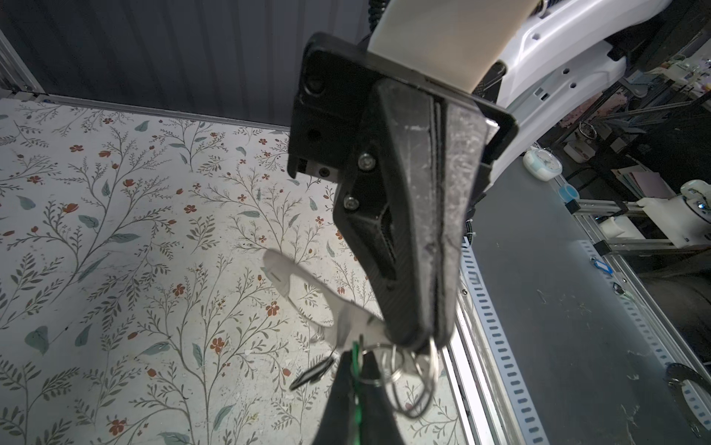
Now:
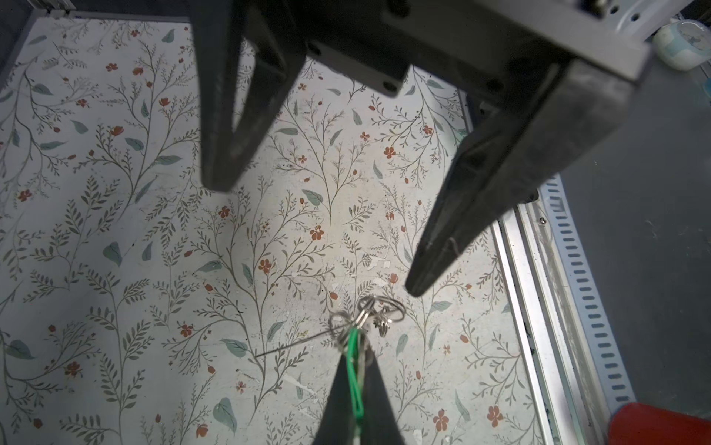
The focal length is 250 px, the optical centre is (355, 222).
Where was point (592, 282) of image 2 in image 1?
[507, 343]
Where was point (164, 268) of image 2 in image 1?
[101, 353]
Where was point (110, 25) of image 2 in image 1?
[83, 112]
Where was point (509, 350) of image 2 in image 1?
[448, 414]
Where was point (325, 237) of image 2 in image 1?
[281, 312]
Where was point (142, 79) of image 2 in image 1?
[108, 161]
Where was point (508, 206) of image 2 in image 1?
moved
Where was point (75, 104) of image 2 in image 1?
[26, 180]
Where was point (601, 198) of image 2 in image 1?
[505, 272]
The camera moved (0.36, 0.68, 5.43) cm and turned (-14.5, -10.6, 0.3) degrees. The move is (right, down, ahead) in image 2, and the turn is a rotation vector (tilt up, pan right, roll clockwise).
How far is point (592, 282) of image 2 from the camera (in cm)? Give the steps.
Same point in image 1: (507, 343)
Lens distortion: small, but non-square pixels can throw off triangulation
Depth by eye ≈ 34.6 cm
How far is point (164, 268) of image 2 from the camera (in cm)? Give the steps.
Same point in image 1: (101, 353)
Lens distortion: small, but non-square pixels can throw off triangulation
Depth by eye ≈ 30.6 cm
